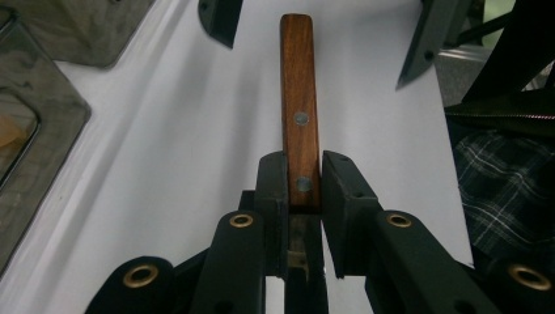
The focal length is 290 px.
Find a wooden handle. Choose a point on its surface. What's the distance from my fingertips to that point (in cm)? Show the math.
Where the fingertips would meet: at (301, 175), depth ≈ 11.4 cm
Wooden handle: at (299, 117), depth ≈ 10.2 cm
Forward = object depth − fingertip depth = 10.2 − 11.4 = -1.2 cm
Right of the fingertips ≈ -0.2 cm
Down from the fingertips ≈ -2.2 cm
Distance = √(forward² + right² + down²) = √((-1.2)² + (-0.2)² + (-2.2)²) = 2.5 cm
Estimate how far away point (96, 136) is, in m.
0.194
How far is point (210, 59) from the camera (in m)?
0.233
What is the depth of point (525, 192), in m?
0.250
